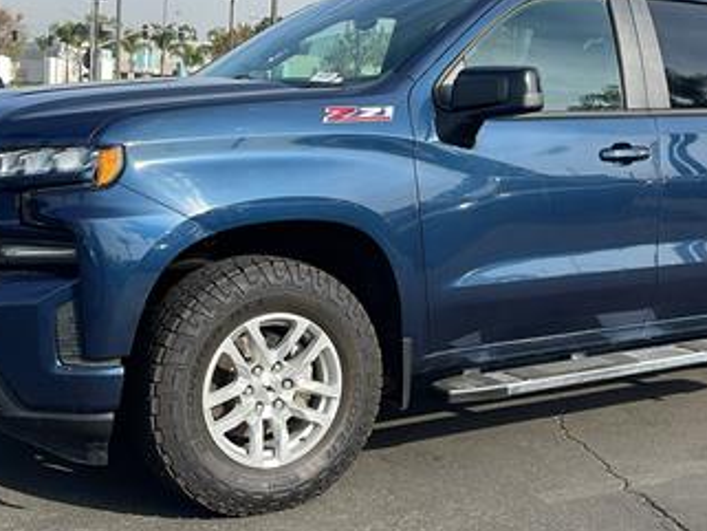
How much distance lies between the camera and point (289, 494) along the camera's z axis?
14.6ft

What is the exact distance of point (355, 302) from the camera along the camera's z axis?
454cm

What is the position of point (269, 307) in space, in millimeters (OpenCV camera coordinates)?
(-287, 144, 4332)

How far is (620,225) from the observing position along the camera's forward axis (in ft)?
16.8

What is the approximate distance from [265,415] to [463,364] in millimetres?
910

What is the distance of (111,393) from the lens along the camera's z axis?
413cm

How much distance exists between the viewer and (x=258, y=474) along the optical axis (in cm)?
439

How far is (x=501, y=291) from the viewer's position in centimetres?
483

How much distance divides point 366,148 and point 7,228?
4.13 feet

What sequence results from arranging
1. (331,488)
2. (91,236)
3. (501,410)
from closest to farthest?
(91,236), (331,488), (501,410)

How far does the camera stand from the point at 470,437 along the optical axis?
5.50 meters

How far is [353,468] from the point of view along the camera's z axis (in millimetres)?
5033

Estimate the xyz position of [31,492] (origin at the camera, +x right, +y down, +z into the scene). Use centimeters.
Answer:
(-118, 84, 471)

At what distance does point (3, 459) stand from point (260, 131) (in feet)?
5.93

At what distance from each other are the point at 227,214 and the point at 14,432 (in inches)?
40.5

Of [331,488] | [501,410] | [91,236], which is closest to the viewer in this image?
[91,236]

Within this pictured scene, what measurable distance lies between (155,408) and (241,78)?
1.69 meters

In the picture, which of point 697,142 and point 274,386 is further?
point 697,142

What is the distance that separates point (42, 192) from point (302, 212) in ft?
2.83

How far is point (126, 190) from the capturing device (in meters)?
4.06

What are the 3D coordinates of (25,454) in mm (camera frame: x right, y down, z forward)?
(-1319, 762, 5143)

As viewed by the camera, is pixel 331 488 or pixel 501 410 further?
pixel 501 410
